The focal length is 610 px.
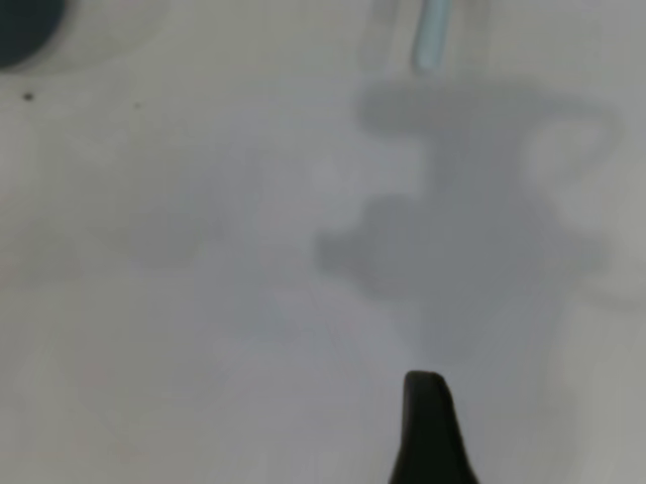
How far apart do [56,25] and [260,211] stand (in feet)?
0.50

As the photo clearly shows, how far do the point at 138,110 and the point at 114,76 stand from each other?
2.3cm

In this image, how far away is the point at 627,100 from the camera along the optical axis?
343mm

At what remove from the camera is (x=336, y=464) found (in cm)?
37.0

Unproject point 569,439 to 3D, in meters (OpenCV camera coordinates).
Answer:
(0.149, 0.114, 0.366)

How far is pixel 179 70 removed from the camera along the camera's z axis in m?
0.34

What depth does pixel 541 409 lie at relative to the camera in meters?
0.36

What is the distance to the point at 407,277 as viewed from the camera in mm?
356

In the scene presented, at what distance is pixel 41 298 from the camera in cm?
36.0

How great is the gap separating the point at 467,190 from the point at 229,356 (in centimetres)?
16.9

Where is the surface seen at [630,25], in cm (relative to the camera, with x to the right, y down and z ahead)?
(17.1, -12.2, 33.9)

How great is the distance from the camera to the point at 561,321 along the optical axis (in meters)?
0.36

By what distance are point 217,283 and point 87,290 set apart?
0.08 metres

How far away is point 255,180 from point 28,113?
0.435 feet

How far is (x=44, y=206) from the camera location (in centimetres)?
35.4

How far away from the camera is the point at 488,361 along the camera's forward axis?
361mm

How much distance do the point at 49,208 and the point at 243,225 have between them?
0.11 m

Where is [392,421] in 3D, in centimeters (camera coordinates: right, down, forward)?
(4.4, 10.4, 36.6)
